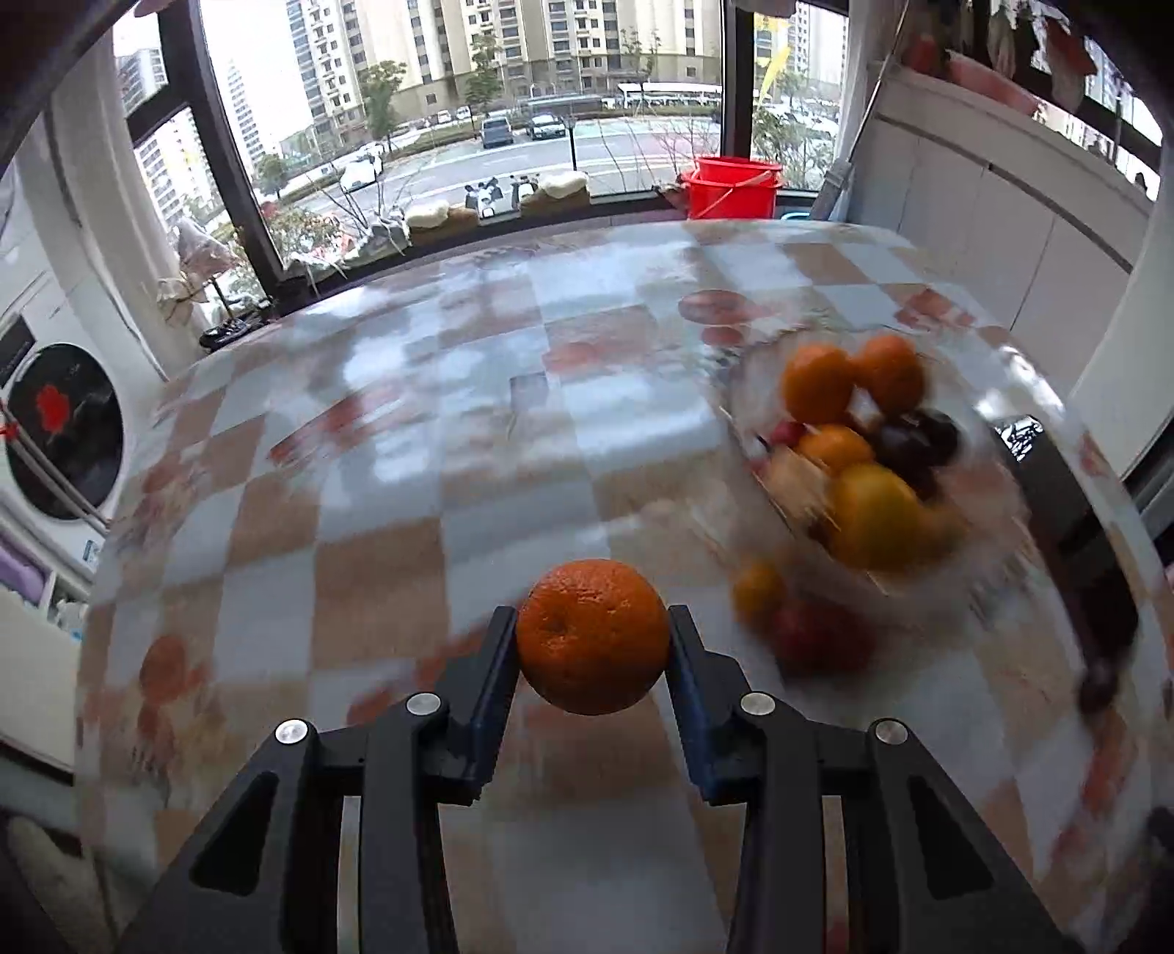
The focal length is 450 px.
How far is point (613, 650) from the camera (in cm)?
9.4
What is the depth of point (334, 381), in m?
0.257
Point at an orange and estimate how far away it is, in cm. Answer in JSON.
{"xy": [593, 624], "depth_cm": 9.6}
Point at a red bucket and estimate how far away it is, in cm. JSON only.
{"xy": [727, 187], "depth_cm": 104.8}
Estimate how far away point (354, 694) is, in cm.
14.8
